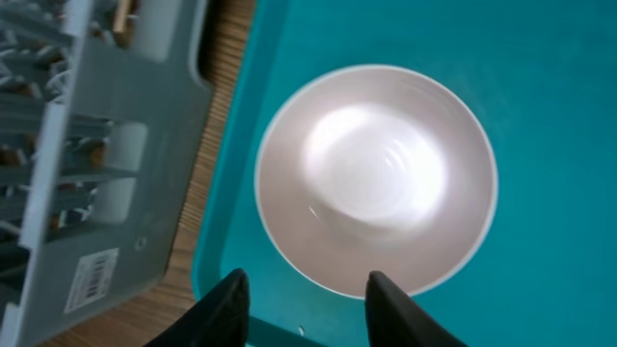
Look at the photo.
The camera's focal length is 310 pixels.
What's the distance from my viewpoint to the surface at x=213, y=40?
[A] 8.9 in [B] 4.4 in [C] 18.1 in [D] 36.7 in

[A] 8.9 in

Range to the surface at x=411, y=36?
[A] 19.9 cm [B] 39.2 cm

[A] 19.9 cm

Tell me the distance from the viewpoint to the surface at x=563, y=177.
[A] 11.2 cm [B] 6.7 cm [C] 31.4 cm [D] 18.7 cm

[D] 18.7 cm

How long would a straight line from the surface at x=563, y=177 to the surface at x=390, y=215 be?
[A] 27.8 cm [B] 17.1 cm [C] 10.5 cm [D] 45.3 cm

[C] 10.5 cm

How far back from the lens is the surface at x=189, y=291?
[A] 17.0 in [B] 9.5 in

[B] 9.5 in

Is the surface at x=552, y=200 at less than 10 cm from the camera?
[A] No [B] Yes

[A] No

